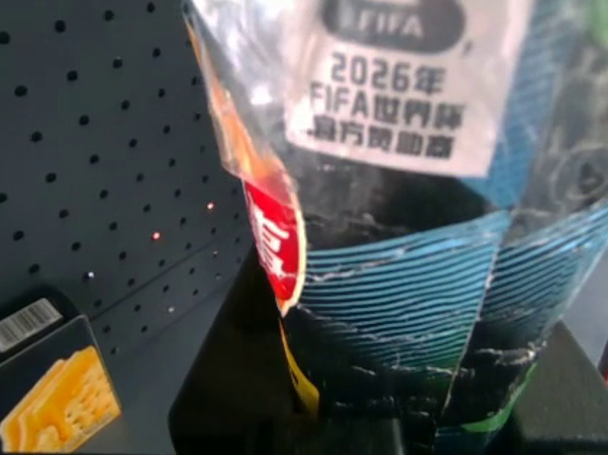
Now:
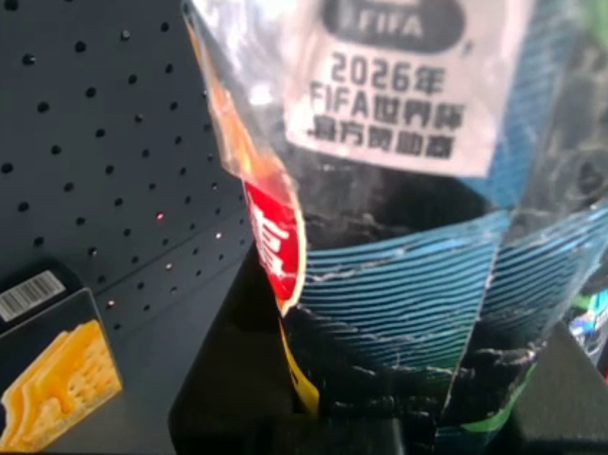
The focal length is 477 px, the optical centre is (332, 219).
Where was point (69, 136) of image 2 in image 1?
[63, 163]
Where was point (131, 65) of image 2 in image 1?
[124, 92]
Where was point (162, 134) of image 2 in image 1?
[155, 158]
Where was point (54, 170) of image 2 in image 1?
[48, 198]
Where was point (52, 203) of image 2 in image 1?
[46, 229]
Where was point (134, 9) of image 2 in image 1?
[125, 36]
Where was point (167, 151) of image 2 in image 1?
[162, 174]
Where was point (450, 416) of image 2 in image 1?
on the gripper
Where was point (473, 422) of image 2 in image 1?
on the gripper
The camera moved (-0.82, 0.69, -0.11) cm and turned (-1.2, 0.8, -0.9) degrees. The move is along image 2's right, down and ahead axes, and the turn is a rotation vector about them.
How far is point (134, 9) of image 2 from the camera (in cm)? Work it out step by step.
Match in image 1: (125, 36)
Lens distortion: small
Corrected for the turn = (125, 36) rotated by (1.2, -0.8, 0.9) degrees = (118, 20)
Shift in x = 118 - 134 = -16 px
Pixels from centre = 118 - 332 = -214 px
Depth = (focal length * move right - pixels from centre * move ahead) / shift = (477 * (-0.82) - (-214) * (-0.11)) / (-16) = (-391.14 - 23.54) / (-16) = -414.68 / (-16) = 25.9 cm
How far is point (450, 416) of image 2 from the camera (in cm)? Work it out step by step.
Match in image 1: it moves with the camera, so can't triangulate
Depth by eye ~ 6.8 cm
